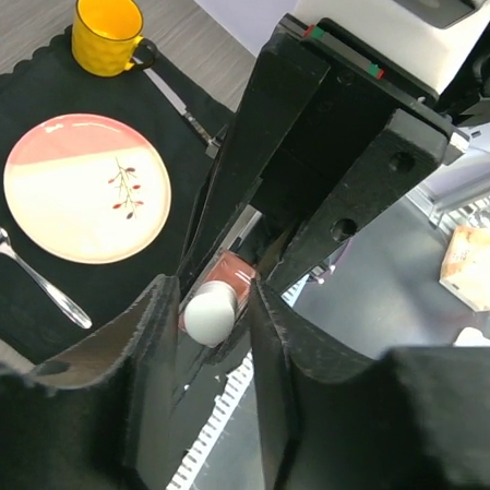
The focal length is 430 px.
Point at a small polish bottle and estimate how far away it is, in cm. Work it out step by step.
Pixel: (207, 318)
Edge pixels: (194, 340), (245, 263)
Span in pixels = √((245 − 194)² + (340 − 263)²) = 92 px
Physical span ≈ 3.4 cm
Depth = focal length × physical span ÷ span in pixels = 430 × 3.4 ÷ 92 = 15.9 cm
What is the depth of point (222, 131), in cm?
66.3
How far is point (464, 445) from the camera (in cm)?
3.0
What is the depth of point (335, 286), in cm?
68.3
